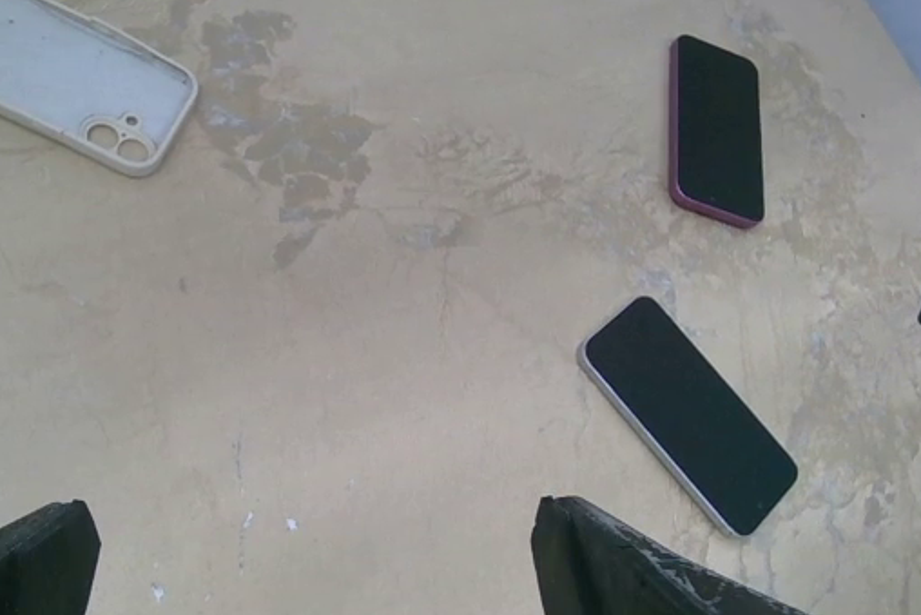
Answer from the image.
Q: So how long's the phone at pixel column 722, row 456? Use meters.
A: 0.143 meters
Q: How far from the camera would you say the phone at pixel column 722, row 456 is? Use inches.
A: 18.0 inches
